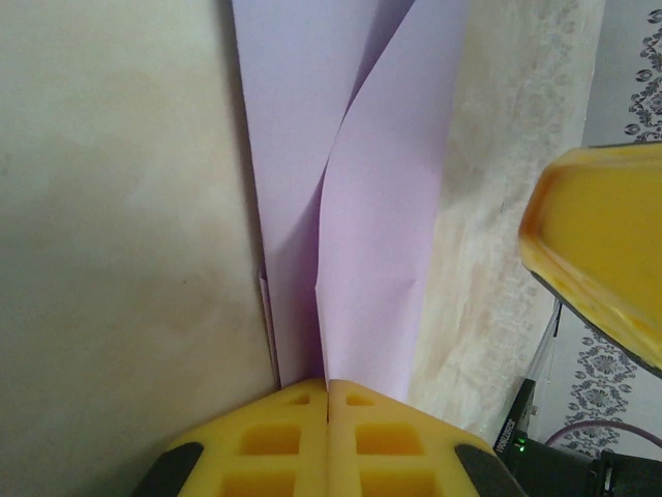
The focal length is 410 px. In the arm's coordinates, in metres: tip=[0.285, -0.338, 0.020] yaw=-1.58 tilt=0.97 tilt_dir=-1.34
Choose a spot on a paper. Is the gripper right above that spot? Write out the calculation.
Paper: at (308, 52)
Where the gripper would land: (312, 394)
Gap right in the picture ≈ -0.003 m
Gap up in the picture ≈ 0.073 m
Picture right, in the arm's axes = (cos(yaw), sin(yaw)) = (cos(-1.58), sin(-1.58)) = (-0.009, -1.000)
Picture up, in the arm's axes = (-sin(yaw), cos(yaw)) = (1.000, -0.009)
Move = gap right · picture right + gap up · picture up = -0.003 · (-0.009, -1.000) + 0.073 · (1.000, -0.009) = (0.073, 0.002) m
New position = tip + move = (0.285, -0.338) + (0.073, 0.002) = (0.358, -0.336) m
Length of the move = √(0.073² + 0.002²) = 0.073 m
Lined up (within 0.02 m)? 0.073 ≥ 0.02, so no
